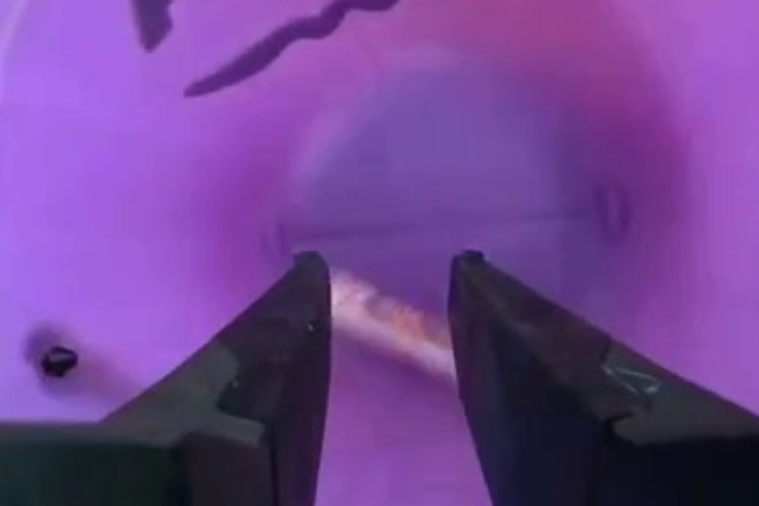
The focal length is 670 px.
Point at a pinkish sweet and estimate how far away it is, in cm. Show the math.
Pixel: (387, 330)
Edges: (381, 355), (402, 303)
Span in pixels = sqrt((402 - 381)^2 + (355 - 303)^2) = 56 px
Real span ≈ 1.8 cm
Depth = focal length * real span / span in pixels = 670 * 1.8 / 56 = 21.5 cm
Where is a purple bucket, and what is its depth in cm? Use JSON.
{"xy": [490, 58], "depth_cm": 21.8}
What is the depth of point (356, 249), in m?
0.229
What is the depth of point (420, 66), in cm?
22.7
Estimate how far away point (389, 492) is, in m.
0.175
